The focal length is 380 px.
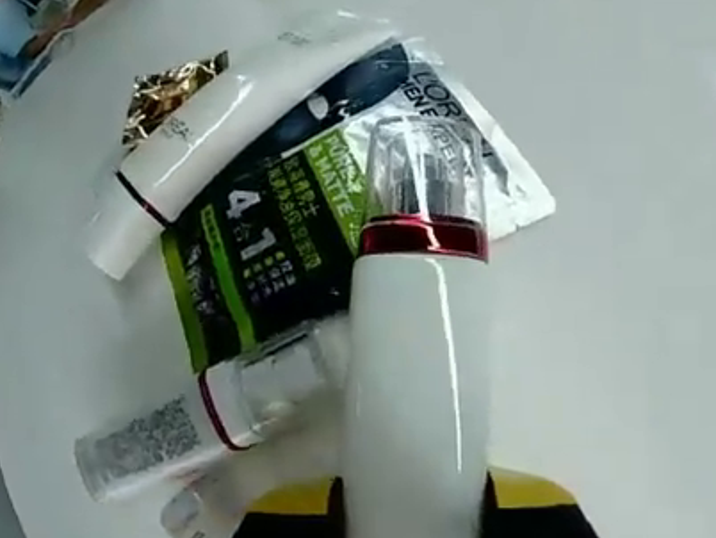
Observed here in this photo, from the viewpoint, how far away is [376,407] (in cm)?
8.6

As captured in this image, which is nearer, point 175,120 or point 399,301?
point 399,301

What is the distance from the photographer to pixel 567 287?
0.413 feet

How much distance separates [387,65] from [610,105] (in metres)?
0.12

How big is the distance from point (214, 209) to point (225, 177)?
16 millimetres

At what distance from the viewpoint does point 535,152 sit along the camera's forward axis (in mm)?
146

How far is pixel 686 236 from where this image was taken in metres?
0.12

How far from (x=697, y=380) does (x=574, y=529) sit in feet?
0.34

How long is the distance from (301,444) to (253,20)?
0.26 metres

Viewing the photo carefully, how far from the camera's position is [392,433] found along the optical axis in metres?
0.08

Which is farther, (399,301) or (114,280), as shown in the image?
(114,280)

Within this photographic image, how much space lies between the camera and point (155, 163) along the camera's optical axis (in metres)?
0.14

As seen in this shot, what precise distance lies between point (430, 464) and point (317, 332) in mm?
56

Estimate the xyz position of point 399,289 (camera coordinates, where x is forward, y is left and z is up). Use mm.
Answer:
(92, -10, -5)

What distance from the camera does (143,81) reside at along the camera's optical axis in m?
0.19

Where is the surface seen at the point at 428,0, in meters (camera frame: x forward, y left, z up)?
(0.194, -0.036, 0.174)

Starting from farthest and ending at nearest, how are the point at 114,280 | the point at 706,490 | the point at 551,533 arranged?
the point at 114,280, the point at 706,490, the point at 551,533

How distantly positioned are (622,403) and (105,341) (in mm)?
229

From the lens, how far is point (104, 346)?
0.15 meters

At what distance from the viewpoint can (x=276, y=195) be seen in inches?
6.04

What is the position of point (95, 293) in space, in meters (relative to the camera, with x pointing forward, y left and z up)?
(0.163, 0.139, -0.008)

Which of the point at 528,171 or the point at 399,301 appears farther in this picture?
the point at 528,171

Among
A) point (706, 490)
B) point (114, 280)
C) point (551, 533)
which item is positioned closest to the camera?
point (551, 533)
